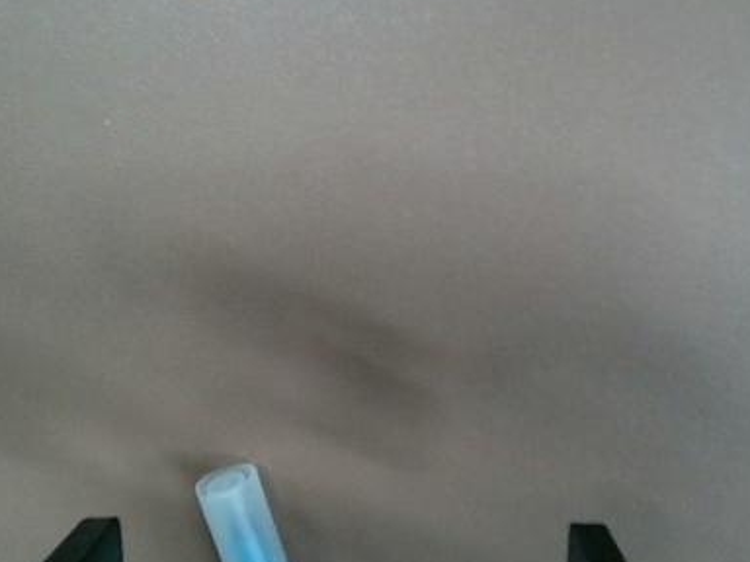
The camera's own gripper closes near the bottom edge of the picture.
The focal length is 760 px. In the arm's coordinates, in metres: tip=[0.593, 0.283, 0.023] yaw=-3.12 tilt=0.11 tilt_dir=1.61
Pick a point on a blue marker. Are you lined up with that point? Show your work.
Blue marker: at (231, 498)
Spot straight below the gripper: (358, 478)
Error right in the image ≈ -0.031 m
Error up in the image ≈ -0.001 m
Image right, in the arm's axes = (cos(yaw), sin(yaw)) = (cos(-3.12), sin(-3.12)) = (-1.000, -0.022)
Image up, in the arm's axes = (-sin(yaw), cos(yaw)) = (0.022, -1.000)
Move = error right * image right + error up * image up = -0.031 * (-1.000, -0.022) + (-0.001) * (0.022, -1.000) = (0.031, 0.002) m
New position = tip + move = (0.593, 0.283) + (0.031, 0.002) = (0.624, 0.285) m
Length of the move = sqrt(0.031^2 + 0.002^2) = 0.031 m
Lined up (within 0.02 m)? 0.031 >= 0.02, so no
